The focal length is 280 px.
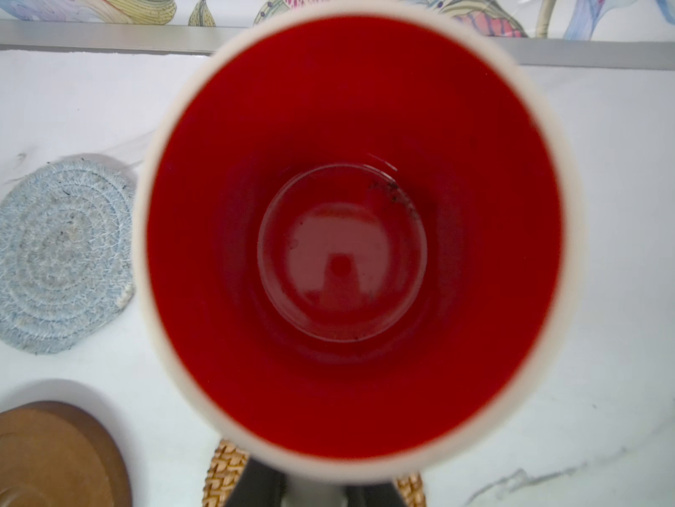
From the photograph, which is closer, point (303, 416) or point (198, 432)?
point (303, 416)

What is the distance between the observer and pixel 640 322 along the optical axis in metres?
0.16

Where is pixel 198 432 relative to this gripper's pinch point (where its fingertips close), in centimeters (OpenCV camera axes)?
(-6.4, 3.9, 4.8)

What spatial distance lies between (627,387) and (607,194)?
94mm

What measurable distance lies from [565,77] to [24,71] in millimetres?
360

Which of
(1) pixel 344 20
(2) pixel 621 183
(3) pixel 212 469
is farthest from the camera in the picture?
(2) pixel 621 183

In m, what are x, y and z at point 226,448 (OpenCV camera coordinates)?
(-0.056, 0.091, 0.140)

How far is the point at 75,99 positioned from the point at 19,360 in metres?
0.16

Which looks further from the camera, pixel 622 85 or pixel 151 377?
pixel 622 85

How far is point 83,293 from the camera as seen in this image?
14.7cm

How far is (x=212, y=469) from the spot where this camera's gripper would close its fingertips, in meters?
0.09

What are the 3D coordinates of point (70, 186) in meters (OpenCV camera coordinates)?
(-0.162, -0.038, 0.156)

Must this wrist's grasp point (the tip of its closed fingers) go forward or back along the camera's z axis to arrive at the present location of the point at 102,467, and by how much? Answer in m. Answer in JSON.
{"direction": "forward", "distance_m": 0.034}

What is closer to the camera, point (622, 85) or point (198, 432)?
point (198, 432)

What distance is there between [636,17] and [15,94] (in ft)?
1.39

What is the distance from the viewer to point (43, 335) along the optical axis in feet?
0.47

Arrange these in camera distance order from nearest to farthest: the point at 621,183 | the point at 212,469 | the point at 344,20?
the point at 344,20, the point at 212,469, the point at 621,183

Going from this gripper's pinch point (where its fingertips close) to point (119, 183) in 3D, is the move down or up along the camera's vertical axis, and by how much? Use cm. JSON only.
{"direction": "up", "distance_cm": 8.6}

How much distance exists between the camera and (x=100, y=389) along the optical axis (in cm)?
14.6

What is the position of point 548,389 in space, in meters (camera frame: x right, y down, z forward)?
(0.104, 0.063, 0.155)

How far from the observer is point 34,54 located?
17.8 centimetres

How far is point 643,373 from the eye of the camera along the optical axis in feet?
0.52

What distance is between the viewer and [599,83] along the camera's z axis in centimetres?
18.3

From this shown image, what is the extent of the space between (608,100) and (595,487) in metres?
0.19

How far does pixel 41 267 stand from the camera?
0.15m

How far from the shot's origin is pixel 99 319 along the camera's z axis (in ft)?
0.48

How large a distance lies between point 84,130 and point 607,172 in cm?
32.0
